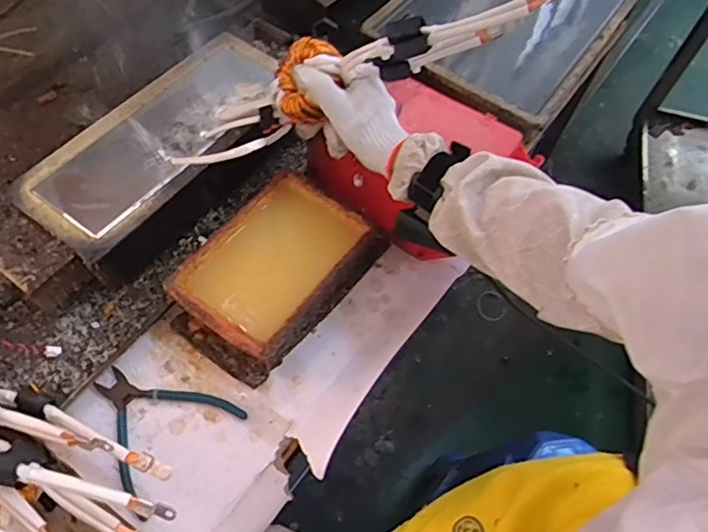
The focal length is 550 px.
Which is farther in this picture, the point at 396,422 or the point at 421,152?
the point at 396,422

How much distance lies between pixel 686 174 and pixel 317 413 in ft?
5.661

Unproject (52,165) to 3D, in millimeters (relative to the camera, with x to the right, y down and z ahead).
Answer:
(-324, -108, 596)

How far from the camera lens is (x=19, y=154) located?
70.4 cm

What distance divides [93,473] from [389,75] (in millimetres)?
471

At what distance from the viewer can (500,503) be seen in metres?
0.534

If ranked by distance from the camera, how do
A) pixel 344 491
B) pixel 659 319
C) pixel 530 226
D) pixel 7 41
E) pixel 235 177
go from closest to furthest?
1. pixel 659 319
2. pixel 530 226
3. pixel 235 177
4. pixel 7 41
5. pixel 344 491

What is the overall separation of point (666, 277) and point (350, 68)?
1.142ft

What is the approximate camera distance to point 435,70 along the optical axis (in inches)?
29.46

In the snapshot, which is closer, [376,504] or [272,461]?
[272,461]

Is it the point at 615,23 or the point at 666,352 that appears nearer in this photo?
the point at 666,352

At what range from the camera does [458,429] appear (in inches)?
55.21

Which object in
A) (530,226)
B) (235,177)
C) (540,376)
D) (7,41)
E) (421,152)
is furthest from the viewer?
(540,376)

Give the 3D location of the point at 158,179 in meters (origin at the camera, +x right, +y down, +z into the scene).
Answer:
(-0.210, -0.093, 0.596)

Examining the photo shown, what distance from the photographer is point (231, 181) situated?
69.5 centimetres

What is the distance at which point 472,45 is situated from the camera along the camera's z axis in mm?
495

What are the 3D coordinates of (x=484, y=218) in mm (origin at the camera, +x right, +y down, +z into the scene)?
(109, -39, 462)

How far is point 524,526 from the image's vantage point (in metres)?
0.503

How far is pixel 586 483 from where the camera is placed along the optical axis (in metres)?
0.520

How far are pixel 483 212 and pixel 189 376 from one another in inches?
13.28

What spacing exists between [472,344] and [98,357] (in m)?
1.118

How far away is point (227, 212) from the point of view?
2.212 feet

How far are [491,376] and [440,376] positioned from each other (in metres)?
0.136
